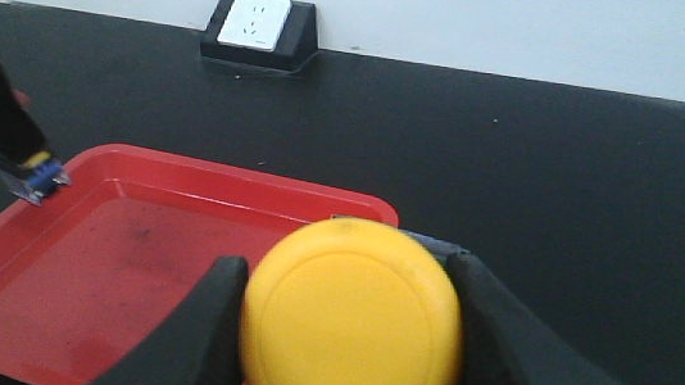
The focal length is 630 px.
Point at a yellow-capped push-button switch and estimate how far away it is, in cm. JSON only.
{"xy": [350, 320], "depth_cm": 10.2}
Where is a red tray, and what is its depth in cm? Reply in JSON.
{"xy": [51, 293], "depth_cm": 51.2}
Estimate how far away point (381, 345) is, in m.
0.10
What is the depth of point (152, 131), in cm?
73.6
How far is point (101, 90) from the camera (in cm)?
82.3
